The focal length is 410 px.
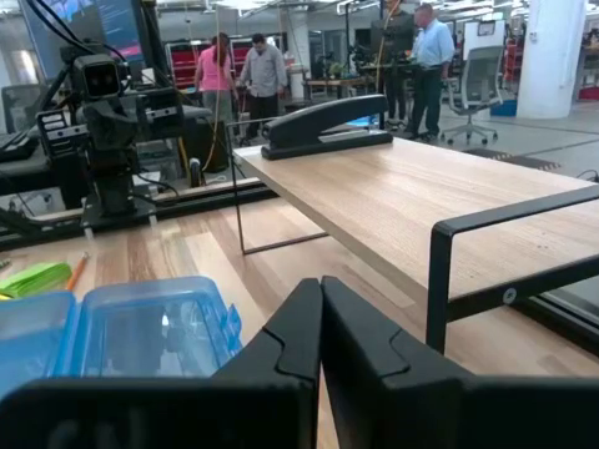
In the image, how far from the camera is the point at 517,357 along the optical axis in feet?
1.115

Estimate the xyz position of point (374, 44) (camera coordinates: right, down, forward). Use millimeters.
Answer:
(663, -1592, 3581)

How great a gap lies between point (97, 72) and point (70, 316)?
0.325m

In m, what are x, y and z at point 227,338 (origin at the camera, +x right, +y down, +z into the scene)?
(-0.068, 0.107, 0.374)

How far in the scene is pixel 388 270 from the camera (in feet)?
0.679

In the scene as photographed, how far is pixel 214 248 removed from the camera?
1.992 ft

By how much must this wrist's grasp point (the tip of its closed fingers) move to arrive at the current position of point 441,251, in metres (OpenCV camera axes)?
(0.051, -0.008, 0.053)

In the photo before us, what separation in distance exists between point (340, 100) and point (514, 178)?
22.6cm

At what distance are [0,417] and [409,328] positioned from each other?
0.387m

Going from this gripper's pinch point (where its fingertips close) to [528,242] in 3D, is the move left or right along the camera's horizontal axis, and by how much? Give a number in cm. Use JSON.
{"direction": "right", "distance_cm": 11.1}

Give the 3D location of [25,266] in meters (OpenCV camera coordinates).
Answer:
(-0.417, 0.064, 0.589)

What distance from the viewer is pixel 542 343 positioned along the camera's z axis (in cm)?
35.8

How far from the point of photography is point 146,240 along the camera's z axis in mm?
661

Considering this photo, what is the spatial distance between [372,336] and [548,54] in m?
4.606

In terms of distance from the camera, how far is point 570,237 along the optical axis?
21.1 cm

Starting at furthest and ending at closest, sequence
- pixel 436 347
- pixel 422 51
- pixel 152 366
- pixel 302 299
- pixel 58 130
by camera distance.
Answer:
1. pixel 422 51
2. pixel 58 130
3. pixel 152 366
4. pixel 436 347
5. pixel 302 299

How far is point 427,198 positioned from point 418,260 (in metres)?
0.090

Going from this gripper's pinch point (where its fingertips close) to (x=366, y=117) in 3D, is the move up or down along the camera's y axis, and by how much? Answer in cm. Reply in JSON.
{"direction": "up", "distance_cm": 15.2}

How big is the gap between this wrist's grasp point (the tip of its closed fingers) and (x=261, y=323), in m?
0.318

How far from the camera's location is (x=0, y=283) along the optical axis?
0.495 meters

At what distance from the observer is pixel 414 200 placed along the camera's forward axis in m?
0.287

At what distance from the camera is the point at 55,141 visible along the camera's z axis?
49.9 centimetres

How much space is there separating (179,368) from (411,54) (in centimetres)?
365.4

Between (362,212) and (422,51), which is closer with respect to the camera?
(362,212)

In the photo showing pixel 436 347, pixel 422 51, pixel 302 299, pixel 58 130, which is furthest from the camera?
pixel 422 51

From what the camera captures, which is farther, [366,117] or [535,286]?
[366,117]

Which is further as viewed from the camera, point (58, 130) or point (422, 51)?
point (422, 51)
